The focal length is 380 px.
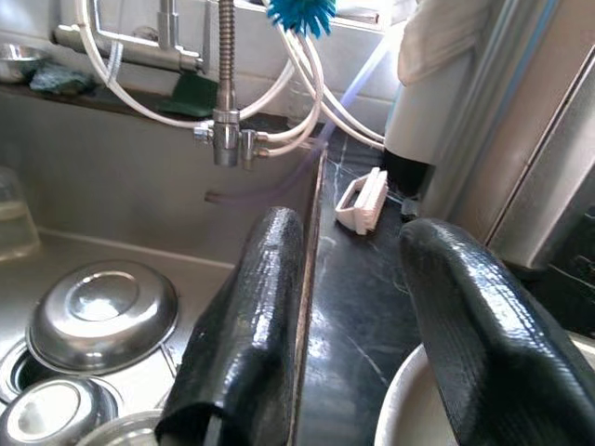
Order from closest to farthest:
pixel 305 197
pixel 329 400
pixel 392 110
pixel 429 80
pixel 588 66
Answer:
pixel 329 400 → pixel 588 66 → pixel 429 80 → pixel 392 110 → pixel 305 197

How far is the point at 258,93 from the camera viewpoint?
1.593 feet

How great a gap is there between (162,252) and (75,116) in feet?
0.747

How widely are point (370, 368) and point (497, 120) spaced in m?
0.187

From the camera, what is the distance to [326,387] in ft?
0.626

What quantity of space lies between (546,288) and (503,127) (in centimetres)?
13.6

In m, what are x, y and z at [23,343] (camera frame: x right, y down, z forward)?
(-0.329, 0.146, 0.441)

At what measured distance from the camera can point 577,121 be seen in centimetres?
23.6

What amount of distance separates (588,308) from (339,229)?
0.647 ft

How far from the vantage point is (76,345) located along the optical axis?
43.3cm

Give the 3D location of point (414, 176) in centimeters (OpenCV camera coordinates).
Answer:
(11.8, -4.6, 38.3)

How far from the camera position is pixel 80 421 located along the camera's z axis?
355mm

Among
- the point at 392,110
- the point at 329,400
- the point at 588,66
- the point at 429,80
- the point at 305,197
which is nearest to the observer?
the point at 329,400

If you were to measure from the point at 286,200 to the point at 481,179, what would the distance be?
274 millimetres

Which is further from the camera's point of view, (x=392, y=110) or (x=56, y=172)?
(x=56, y=172)

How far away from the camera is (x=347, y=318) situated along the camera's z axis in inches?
9.18

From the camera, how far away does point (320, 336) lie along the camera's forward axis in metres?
0.216

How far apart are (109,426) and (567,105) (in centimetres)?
43.9

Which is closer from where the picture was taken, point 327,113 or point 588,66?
point 588,66

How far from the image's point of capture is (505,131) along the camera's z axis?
25.5cm

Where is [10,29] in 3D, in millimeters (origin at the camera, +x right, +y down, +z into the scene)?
(-376, -249, 481)

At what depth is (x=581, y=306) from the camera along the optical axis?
283mm
